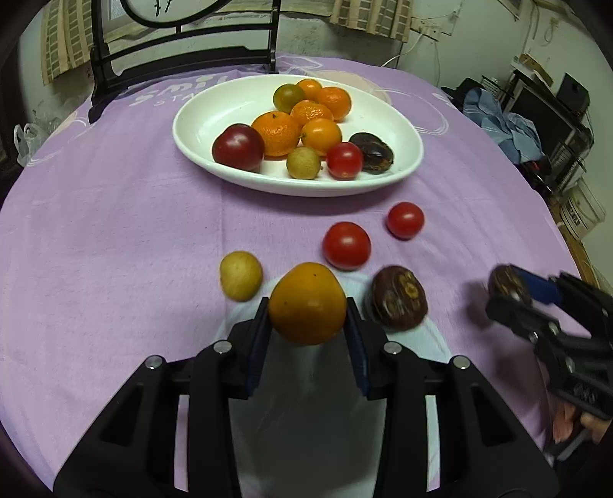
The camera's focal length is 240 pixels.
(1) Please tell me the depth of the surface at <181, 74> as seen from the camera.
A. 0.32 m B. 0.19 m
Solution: A. 0.32 m
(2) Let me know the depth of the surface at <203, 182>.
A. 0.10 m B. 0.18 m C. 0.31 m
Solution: B. 0.18 m
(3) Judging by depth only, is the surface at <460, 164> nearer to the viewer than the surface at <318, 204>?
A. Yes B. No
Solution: B. No
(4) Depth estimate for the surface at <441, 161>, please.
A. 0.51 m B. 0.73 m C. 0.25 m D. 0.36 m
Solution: C. 0.25 m
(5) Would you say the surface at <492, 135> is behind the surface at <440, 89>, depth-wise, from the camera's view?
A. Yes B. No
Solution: B. No
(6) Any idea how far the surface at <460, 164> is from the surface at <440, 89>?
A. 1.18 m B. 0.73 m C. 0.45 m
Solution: A. 1.18 m
